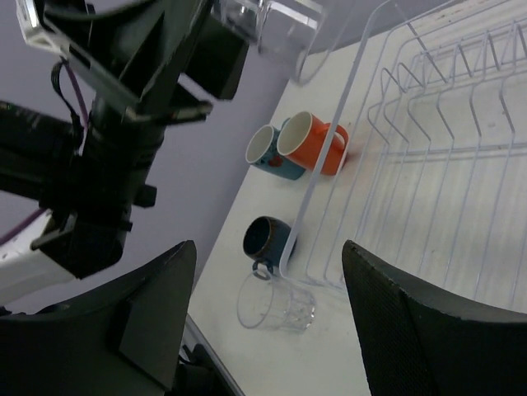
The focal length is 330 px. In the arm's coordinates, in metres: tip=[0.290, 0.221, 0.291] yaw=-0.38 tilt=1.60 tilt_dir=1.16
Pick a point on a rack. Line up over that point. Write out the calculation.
Rack: at (445, 165)
Where the gripper would land: (510, 359)
Error right in the image ≈ 0.030 m (measured in the arm's xy plane; from this camera angle, the point appears left of the landing spot)
Error up in the image ≈ 0.220 m
Image right, in the arm's axes = (cos(yaw), sin(yaw)) = (cos(-0.38), sin(-0.38)) = (0.929, -0.371)
Image up, in the arm's axes = (-sin(yaw), cos(yaw)) = (0.371, 0.929)
Move = error right · image right + error up · image up = 0.030 · (0.929, -0.371) + 0.220 · (0.371, 0.929) = (0.109, 0.193) m
Target = tip + move = (0.290, 0.221) + (0.109, 0.193) = (0.399, 0.414) m
Distance to move = √(0.109² + 0.193²) = 0.222 m
Already lined up (within 0.02 m)? 0.222 ≥ 0.02, so no
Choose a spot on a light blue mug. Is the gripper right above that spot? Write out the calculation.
Light blue mug: at (265, 154)
Where the gripper would land: (510, 359)
Error right in the image ≈ -0.197 m
Error up in the image ≈ 0.366 m
Image right, in the arm's axes = (cos(yaw), sin(yaw)) = (cos(-0.38), sin(-0.38)) = (0.929, -0.371)
Image up, in the arm's axes = (-sin(yaw), cos(yaw)) = (0.371, 0.929)
Move = error right · image right + error up · image up = -0.197 · (0.929, -0.371) + 0.366 · (0.371, 0.929) = (-0.047, 0.413) m
Target = tip + move = (0.290, 0.221) + (-0.047, 0.413) = (0.243, 0.634) m
Distance to move = √((-0.047)² + 0.413²) = 0.416 m
Lined up (within 0.02 m)? 0.416 ≥ 0.02, so no
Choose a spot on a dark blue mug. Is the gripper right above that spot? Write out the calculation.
Dark blue mug: at (268, 239)
Where the gripper would land: (510, 359)
Error right in the image ≈ -0.243 m
Error up in the image ≈ 0.227 m
Image right, in the arm's axes = (cos(yaw), sin(yaw)) = (cos(-0.38), sin(-0.38)) = (0.929, -0.371)
Image up, in the arm's axes = (-sin(yaw), cos(yaw)) = (0.371, 0.929)
Move = error right · image right + error up · image up = -0.243 · (0.929, -0.371) + 0.227 · (0.371, 0.929) = (-0.142, 0.301) m
Target = tip + move = (0.290, 0.221) + (-0.142, 0.301) = (0.148, 0.522) m
Distance to move = √((-0.142)² + 0.301²) = 0.333 m
Lined up (within 0.02 m)? 0.333 ≥ 0.02, so no
